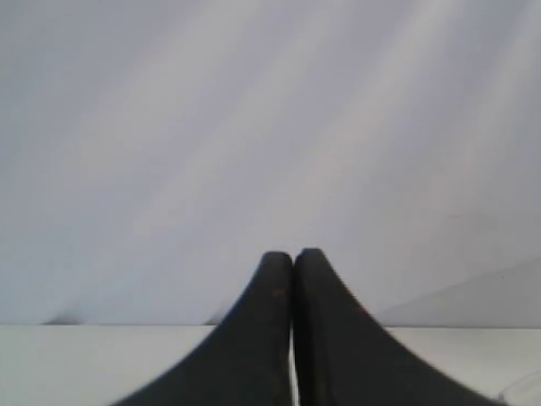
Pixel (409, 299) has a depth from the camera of 27 inches.
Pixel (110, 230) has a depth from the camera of 26 inches.
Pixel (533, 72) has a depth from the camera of 23 inches.
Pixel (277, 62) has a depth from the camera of 23 inches.
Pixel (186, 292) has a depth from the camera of 27 inches.
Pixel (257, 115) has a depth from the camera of 24 inches.
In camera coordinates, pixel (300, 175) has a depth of 25 inches.
